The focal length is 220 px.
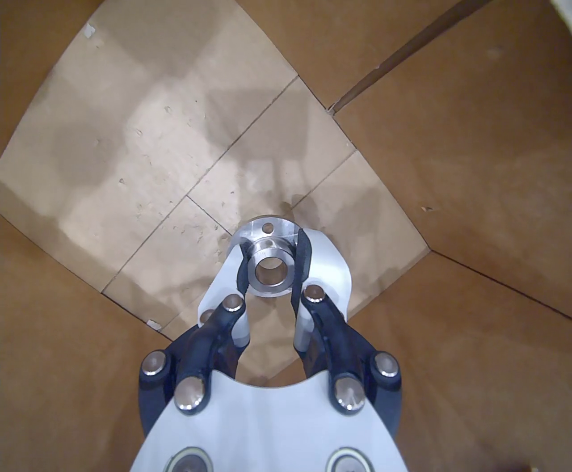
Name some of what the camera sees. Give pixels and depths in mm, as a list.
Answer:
- shiny metal flange (267,229): 129 mm
- box floor (147,147): 149 mm

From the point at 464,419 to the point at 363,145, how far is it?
0.548 feet

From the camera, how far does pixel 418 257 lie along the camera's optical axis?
7.47 inches

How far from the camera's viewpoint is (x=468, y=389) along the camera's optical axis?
0.112 metres

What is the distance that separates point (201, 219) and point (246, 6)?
0.139 metres

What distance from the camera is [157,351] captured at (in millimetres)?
71

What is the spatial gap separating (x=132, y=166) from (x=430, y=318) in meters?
0.241

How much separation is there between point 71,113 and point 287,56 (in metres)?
0.150

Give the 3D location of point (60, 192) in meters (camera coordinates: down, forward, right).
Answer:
(-0.032, 0.151, -0.162)

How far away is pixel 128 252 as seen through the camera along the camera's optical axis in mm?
169

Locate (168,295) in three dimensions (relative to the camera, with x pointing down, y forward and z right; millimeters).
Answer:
(50, 182, -95)

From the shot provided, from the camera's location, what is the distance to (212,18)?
12.7 centimetres

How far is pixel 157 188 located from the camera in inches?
6.20

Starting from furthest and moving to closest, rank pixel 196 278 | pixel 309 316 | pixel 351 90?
1. pixel 196 278
2. pixel 351 90
3. pixel 309 316

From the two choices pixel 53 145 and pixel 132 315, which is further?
pixel 132 315

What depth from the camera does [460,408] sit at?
0.109 metres

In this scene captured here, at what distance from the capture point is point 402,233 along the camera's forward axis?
0.182 m
